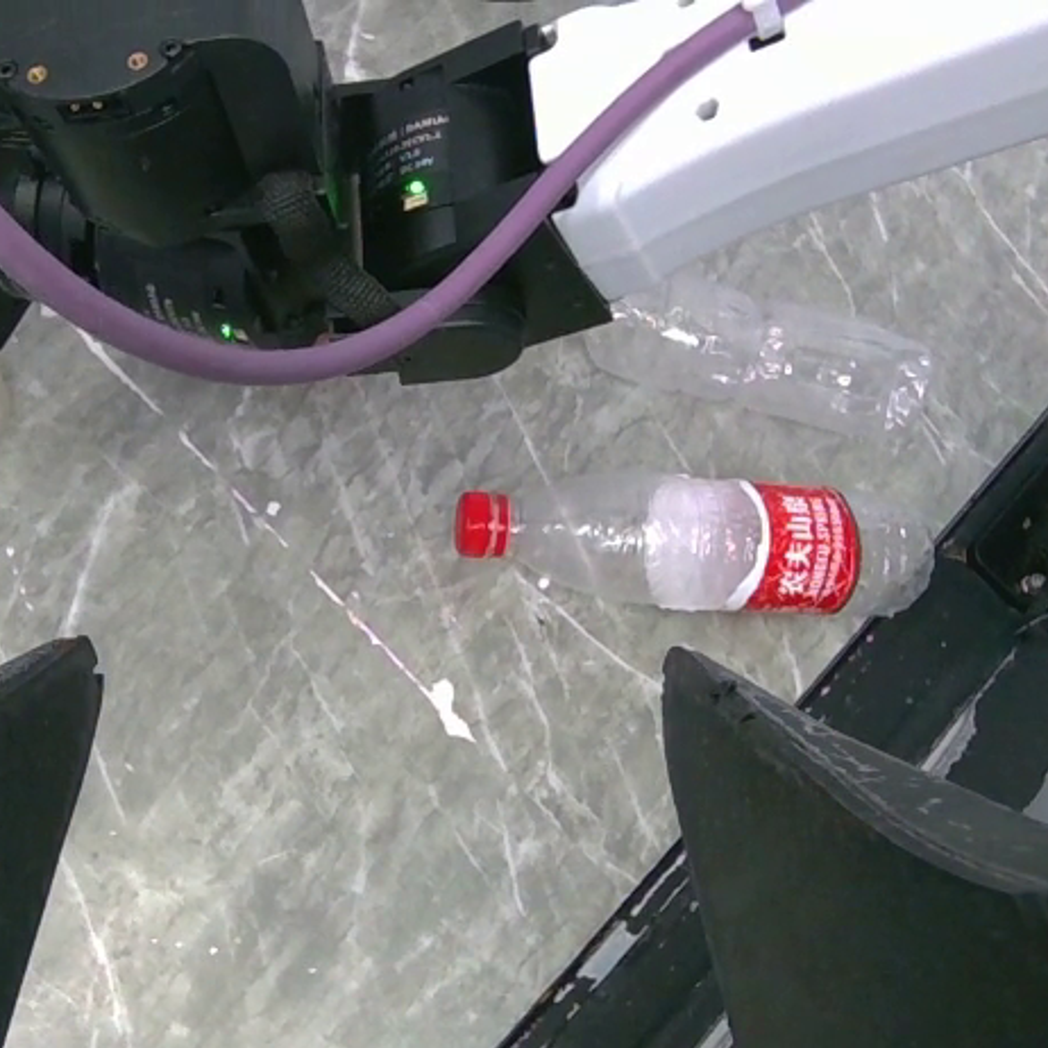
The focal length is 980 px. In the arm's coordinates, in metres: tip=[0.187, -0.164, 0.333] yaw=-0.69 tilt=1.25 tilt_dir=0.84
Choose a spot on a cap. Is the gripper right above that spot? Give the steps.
Cap: at (482, 527)
Going straight down, the gripper lands at: (308, 833)
Gap right in the image ≈ 0.073 m
Gap up in the image ≈ 0.138 m
Image right, in the arm's axes = (cos(yaw), sin(yaw)) = (cos(-0.69), sin(-0.69)) = (0.771, -0.637)
Image up, in the arm's axes = (-sin(yaw), cos(yaw)) = (0.637, 0.771)
Move = gap right × image right + gap up × image up = 0.073 × (0.771, -0.637) + 0.138 × (0.637, 0.771) = (0.144, 0.060) m
Target = tip + move = (0.187, -0.164) + (0.144, 0.060) = (0.331, -0.104) m
Length of the move = √(0.144² + 0.060²) = 0.156 m
Lined up (within 0.02 m)? 0.156 ≥ 0.02, so no
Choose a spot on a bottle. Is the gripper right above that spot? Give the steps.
Bottle: at (677, 543)
Going straight down, the gripper lands at: (308, 833)
Gap right in the image ≈ 0.167 m
Gap up in the image ≈ 0.134 m
Image right, in the arm's axes = (cos(yaw), sin(yaw)) = (cos(-0.69), sin(-0.69)) = (0.771, -0.637)
Image up, in the arm's axes = (-sin(yaw), cos(yaw)) = (0.637, 0.771)
Move = gap right × image right + gap up × image up = 0.167 × (0.771, -0.637) + 0.134 × (0.637, 0.771) = (0.214, -0.003) m
Target = tip + move = (0.187, -0.164) + (0.214, -0.003) = (0.401, -0.167) m
Length of the move = √(0.214² + (-0.003)²) = 0.214 m
Lined up (within 0.02 m)? 0.214 ≥ 0.02, so no
